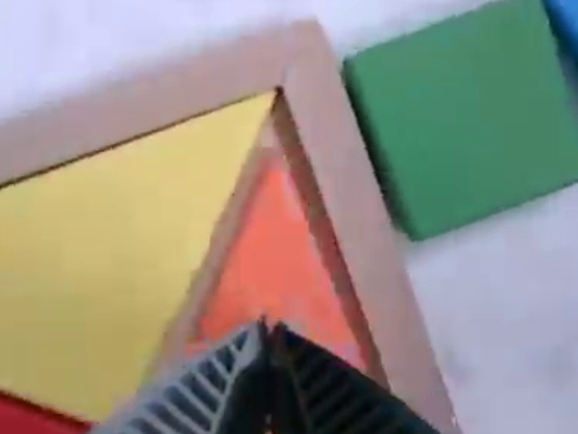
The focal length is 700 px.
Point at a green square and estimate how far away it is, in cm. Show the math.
Location: (472, 132)
Opposite edges: (371, 153), (565, 81)
Size in the image = sqrt((565 - 371)^2 + (153 - 81)^2) = 207 px
Physical size ≈ 3.4 cm
Depth = focal length * physical size / size in the image = 700 * 3.4 / 207 = 11.5 cm
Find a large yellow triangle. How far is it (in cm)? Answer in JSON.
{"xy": [40, 289], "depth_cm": 11.7}
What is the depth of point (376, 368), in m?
0.128
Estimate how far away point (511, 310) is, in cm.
12.9
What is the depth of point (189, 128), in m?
0.114
